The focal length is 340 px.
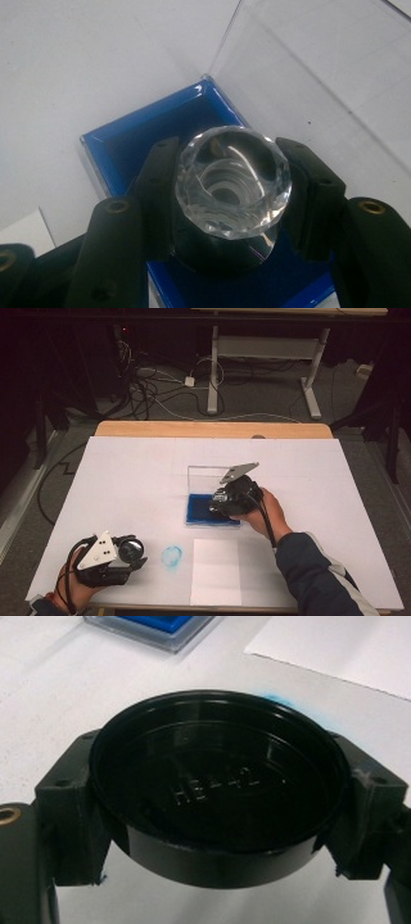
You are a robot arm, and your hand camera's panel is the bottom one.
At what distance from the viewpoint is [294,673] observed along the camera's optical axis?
0.201m

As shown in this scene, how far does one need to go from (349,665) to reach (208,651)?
85 mm

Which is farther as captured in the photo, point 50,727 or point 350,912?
point 50,727

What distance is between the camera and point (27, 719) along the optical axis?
197mm

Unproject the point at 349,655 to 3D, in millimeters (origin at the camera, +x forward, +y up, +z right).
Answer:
(205, 67, 85)

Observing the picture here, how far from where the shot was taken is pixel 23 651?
0.237m

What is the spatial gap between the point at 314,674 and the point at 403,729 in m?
0.056

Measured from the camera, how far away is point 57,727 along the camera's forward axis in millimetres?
191

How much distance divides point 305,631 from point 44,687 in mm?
171

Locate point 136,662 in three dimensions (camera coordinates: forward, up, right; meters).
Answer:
(0.219, 0.070, -0.045)

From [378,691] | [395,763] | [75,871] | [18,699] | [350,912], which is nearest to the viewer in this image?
[75,871]

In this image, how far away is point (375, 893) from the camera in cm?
12.9

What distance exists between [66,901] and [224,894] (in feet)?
0.212

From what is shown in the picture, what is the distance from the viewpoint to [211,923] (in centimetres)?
12.7

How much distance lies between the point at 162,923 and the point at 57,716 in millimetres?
133

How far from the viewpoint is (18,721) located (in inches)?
7.75

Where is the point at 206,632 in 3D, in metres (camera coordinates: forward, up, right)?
(0.230, 0.093, 0.001)

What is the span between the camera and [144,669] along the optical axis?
0.214 meters

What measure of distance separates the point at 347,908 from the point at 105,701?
16.3cm

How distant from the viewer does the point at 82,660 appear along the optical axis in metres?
0.225

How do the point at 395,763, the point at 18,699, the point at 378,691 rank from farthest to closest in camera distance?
the point at 18,699 > the point at 378,691 > the point at 395,763

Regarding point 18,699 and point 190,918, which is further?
point 18,699

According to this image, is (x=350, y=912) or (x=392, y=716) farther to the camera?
(x=392, y=716)
